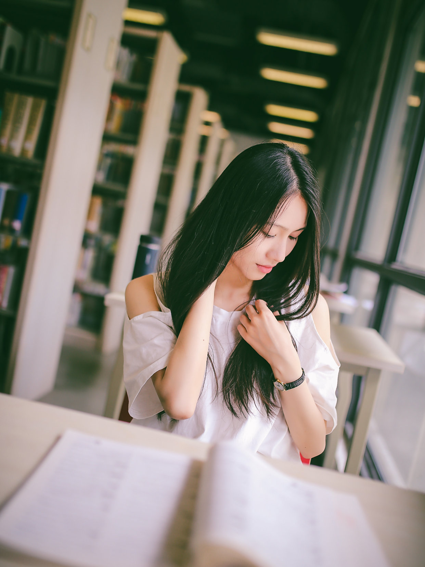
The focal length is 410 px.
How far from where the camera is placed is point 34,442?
0.56 metres

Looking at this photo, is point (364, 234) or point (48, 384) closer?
point (48, 384)

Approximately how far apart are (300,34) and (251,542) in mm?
5323

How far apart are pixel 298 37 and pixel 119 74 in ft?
8.74

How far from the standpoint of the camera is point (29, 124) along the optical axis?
80.0 inches

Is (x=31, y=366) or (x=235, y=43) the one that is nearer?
(x=31, y=366)

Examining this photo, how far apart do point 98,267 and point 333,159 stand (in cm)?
373

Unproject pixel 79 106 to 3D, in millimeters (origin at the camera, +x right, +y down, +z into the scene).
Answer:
(-656, -873, 2025)

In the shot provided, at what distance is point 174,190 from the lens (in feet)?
13.1

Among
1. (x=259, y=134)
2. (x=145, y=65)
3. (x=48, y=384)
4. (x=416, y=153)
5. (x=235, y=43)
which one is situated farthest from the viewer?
(x=259, y=134)

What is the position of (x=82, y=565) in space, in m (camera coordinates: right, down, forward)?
(-0.12, 0.26, 0.37)

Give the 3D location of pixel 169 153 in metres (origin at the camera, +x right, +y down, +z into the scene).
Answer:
(-0.43, -1.30, 4.10)

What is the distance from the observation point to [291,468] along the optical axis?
61cm

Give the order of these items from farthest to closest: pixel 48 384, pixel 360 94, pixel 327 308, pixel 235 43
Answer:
pixel 235 43, pixel 360 94, pixel 48 384, pixel 327 308

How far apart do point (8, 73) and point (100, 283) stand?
161cm

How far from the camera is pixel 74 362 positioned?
2889 millimetres

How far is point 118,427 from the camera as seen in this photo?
0.63 m

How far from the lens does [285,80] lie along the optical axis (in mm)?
6562

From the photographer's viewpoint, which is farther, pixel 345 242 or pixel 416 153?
pixel 345 242

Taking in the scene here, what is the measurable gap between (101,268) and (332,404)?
261cm

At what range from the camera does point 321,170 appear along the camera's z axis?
7656mm

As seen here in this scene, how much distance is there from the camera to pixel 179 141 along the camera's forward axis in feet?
13.3

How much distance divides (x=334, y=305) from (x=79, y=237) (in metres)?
1.46
